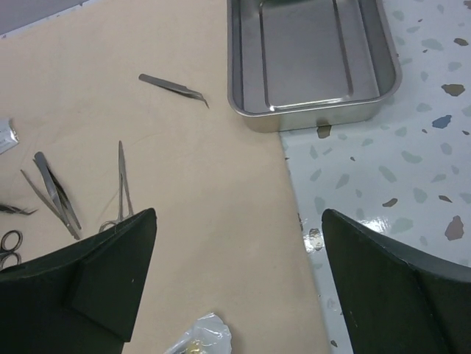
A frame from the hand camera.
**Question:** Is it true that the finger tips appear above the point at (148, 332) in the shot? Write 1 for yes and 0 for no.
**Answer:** 1.

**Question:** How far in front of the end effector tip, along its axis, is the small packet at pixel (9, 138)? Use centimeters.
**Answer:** 21.3 cm.

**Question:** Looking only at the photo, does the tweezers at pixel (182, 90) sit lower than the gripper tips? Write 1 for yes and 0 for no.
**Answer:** 0.

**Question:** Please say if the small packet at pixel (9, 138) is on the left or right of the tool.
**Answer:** Left.

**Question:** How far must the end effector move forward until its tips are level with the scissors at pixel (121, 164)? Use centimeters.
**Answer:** 15.1 cm.

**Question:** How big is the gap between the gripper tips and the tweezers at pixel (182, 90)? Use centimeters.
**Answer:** 24.5 cm.

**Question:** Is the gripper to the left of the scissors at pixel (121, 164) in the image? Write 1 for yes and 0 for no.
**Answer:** 0

